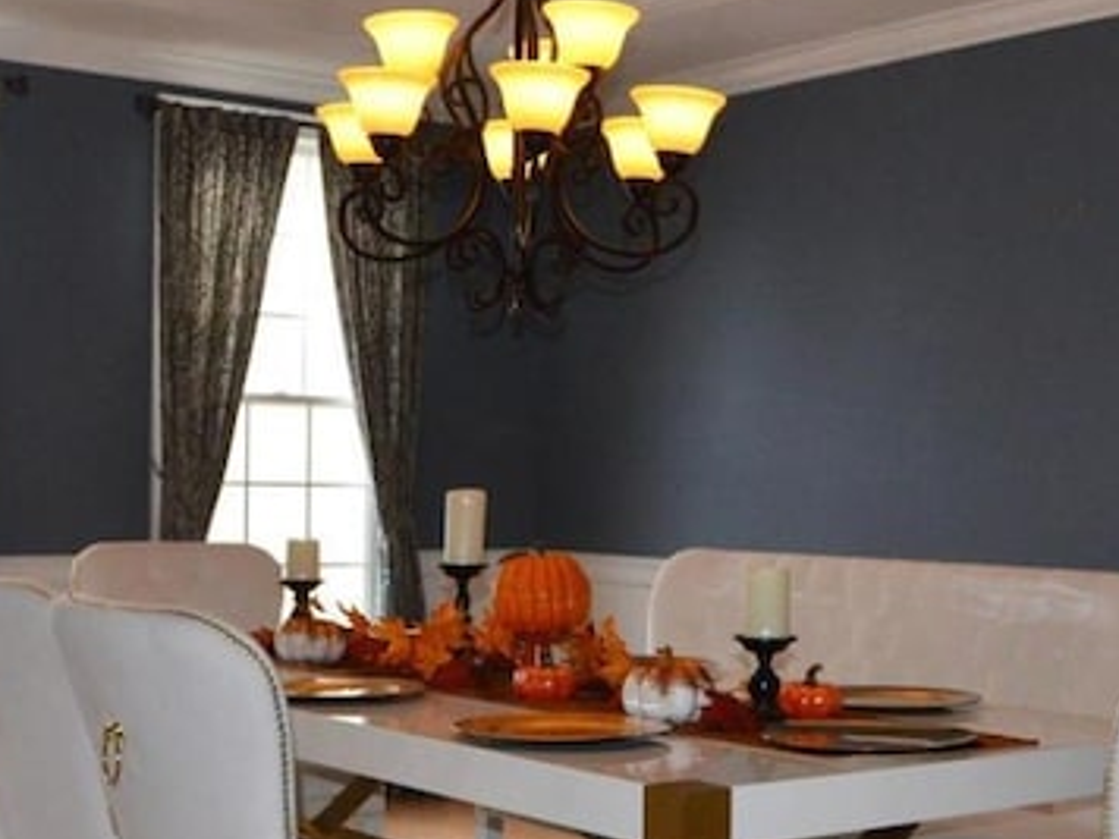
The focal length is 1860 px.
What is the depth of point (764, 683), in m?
2.932
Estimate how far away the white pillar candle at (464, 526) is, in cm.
362.4
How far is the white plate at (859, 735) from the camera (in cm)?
272.7
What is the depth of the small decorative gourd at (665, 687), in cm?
280.1
